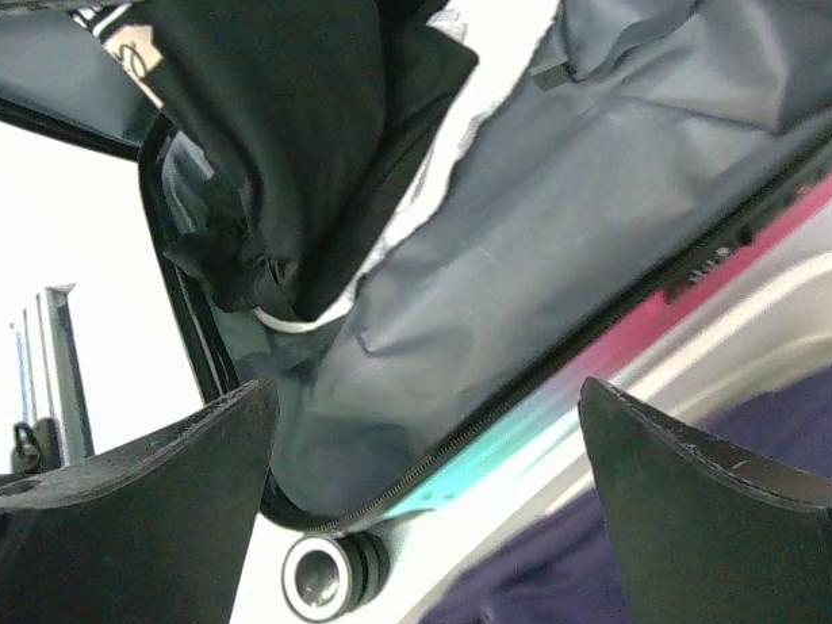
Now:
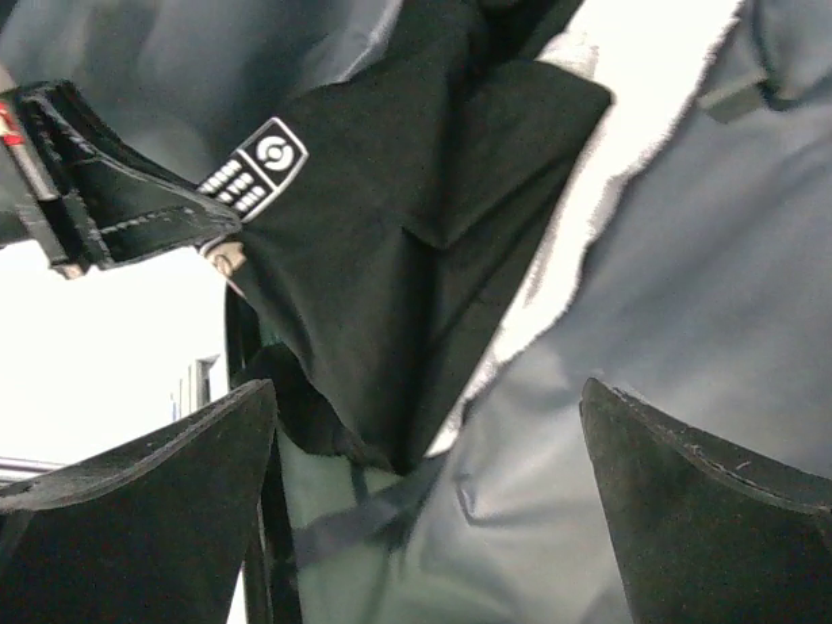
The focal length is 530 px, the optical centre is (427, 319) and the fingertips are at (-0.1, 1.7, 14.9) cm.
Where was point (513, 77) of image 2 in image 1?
[411, 33]
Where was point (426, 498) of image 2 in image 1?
[329, 348]
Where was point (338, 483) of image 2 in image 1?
[255, 335]
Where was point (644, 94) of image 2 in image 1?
[498, 60]
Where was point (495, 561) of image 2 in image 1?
[387, 379]
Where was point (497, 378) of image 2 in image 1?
[384, 260]
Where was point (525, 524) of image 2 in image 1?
[409, 353]
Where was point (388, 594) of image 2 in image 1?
[305, 410]
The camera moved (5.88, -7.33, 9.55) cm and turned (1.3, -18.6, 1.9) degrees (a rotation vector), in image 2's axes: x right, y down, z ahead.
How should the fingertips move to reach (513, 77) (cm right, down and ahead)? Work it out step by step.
Same point in image 1: (411, 33)
Lens distortion: small
Without the rotation = (411, 33) rotated by (-1.3, 18.6, -1.9) degrees = (577, 35)
Parallax in x = 577 - 513 = 64 px
Pixels from centre = 577 - 427 = 150 px
Depth = (focal length * move right - pixels from centre * move ahead) / parallax = (530 * 5.88 - 150 * 9.55) / 64 = (3116.4 - 1432.5) / 64 = 1683.9 / 64 = 26.3 cm
Right of the camera = (x - centre x) * depth / focal length = (513 - 427) * 26.3 / 530 = 4.3 cm
Down from the camera = (y - centre y) * depth / focal length = (77 - 319) * 26.3 / 530 = -12.0 cm
From the fingertips = (right, down, depth) - fingertips = (4.3, -12.0, 26.3) - (-0.1, 1.7, 14.9) = (4.4, -13.7, 11.4) cm
Between the fingers? no
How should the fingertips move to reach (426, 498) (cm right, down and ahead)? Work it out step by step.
Same point in image 1: (329, 348)
Lens distortion: small
Without the rotation = (329, 348) rotated by (-1.3, 18.6, -1.9) degrees = (504, 360)
Parallax in y = 360 - 498 = -138 px
Pixels from centre = 360 - 319 = 41 px
Depth = (focal length * move down - pixels from centre * move ahead) / parallax = (530 * (-7.33) - 41 * 9.55) / (-138) = (-3884.9 - 391.55) / (-138) = -4276.45 / (-138) = 31.0 cm
Right of the camera: about -0.1 cm
Down from the camera: about 10.6 cm
From the fingertips = (right, down, depth) - fingertips = (-0.1, 10.6, 31.0) - (-0.1, 1.7, 14.9) = (0.0, 8.9, 16.1) cm
Between the fingers? no
